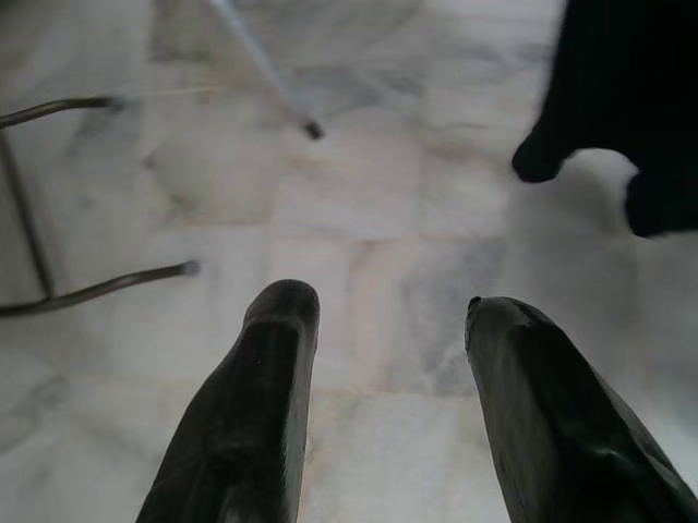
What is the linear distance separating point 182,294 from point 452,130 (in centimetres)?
58.7

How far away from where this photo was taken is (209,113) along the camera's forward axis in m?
0.923

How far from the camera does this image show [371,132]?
2.737 ft

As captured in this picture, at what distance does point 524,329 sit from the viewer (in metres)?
0.076

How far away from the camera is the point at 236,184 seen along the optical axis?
86.6 centimetres

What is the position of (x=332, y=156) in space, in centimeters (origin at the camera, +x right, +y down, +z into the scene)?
(-3.7, -19.7, 83.9)

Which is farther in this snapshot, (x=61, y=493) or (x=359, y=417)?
(x=61, y=493)

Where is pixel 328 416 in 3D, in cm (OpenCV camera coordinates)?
(-3.7, 25.3, 71.3)

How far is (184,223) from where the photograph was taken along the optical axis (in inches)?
34.25

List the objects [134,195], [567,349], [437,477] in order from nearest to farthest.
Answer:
1. [567,349]
2. [437,477]
3. [134,195]

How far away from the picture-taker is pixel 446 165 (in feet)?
2.602

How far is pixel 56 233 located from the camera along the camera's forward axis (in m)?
0.946

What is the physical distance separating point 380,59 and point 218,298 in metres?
0.555

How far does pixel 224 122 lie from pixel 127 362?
0.509 meters

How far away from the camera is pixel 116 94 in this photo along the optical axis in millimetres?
1011

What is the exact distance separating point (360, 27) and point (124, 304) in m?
0.724

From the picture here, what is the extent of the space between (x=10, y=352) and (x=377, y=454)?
787 mm

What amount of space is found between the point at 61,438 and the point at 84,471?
0.267 ft

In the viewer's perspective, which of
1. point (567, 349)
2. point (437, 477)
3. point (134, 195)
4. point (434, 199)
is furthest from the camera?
point (134, 195)

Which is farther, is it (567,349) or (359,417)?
(359,417)

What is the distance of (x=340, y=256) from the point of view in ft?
2.587

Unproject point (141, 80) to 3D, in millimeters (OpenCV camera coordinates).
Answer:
(-478, -410, 1001)

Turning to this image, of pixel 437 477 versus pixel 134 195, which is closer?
pixel 437 477
